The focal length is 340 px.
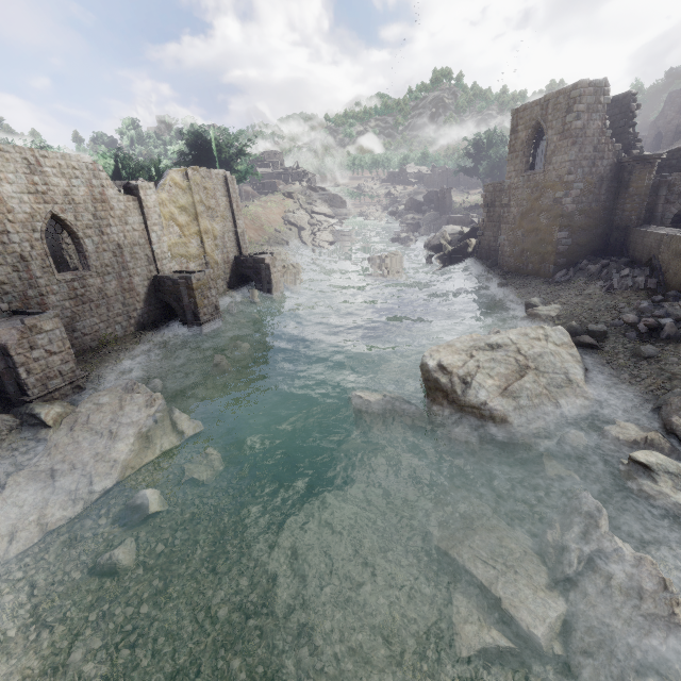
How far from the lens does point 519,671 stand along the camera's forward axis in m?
6.81

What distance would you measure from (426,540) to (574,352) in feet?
31.6

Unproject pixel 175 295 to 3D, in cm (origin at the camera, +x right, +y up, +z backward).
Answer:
(-1076, 294, -2214)

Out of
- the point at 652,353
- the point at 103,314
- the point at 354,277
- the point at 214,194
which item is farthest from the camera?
the point at 354,277

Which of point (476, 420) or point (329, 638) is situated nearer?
point (329, 638)

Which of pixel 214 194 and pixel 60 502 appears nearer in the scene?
pixel 60 502

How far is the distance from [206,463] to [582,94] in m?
27.3

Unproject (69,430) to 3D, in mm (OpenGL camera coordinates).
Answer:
(-10146, -3369, -12758)

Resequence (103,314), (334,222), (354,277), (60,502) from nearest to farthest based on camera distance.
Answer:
(60,502) → (103,314) → (354,277) → (334,222)

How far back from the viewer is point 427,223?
184 feet

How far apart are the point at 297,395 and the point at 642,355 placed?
14.6 meters

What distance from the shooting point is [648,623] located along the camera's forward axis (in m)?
6.39

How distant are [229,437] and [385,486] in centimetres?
653

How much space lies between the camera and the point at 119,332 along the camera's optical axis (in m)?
20.3

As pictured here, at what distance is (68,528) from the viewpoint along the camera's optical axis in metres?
9.98

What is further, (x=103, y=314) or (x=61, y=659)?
(x=103, y=314)

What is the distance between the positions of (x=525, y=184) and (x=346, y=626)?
2762 cm

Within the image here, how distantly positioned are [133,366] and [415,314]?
61.1 feet

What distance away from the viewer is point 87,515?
1034cm

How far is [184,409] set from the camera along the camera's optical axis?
15305mm

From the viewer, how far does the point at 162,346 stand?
20.2 m

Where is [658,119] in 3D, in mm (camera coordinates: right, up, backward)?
(56202, 39068, -60250)

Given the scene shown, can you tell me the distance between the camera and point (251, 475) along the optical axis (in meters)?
12.1
